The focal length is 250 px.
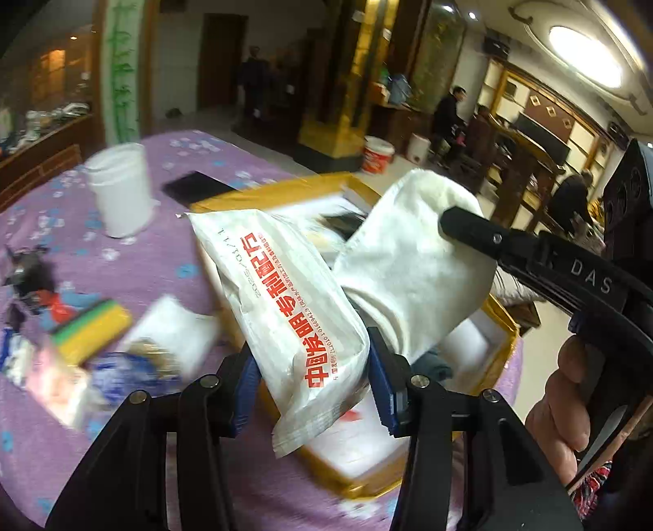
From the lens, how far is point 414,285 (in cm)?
13.4

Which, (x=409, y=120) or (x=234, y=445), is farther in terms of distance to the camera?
(x=409, y=120)

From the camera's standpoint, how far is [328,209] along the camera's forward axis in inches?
13.89

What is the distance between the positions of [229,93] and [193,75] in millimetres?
886

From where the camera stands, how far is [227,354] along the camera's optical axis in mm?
193

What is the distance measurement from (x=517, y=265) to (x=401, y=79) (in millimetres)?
2715

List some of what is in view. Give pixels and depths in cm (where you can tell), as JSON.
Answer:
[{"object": "yellow-rimmed box", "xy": [282, 191], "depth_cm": 32.2}, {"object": "white jar", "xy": [121, 189], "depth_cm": 22.5}, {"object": "black phone", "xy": [196, 186], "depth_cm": 36.2}, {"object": "purple flowered tablecloth", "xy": [138, 261], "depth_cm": 24.4}, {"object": "yellow-green sponge", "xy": [87, 333]}]

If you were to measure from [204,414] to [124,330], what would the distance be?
18.3 centimetres

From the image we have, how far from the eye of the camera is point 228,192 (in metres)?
0.36

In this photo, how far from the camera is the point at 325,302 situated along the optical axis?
0.10m

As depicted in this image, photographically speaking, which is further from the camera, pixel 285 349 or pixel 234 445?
pixel 234 445

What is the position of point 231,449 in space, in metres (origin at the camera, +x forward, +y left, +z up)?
(0.140, 0.059, -0.130)

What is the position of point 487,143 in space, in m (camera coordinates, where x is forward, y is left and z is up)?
(2.078, -1.953, 1.401)

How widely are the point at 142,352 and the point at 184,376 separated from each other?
0.131ft

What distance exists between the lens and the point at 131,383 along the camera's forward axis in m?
0.12

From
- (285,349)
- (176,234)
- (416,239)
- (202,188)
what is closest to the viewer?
(285,349)

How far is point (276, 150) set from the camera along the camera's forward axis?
247.3 centimetres

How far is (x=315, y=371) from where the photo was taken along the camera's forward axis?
91 mm
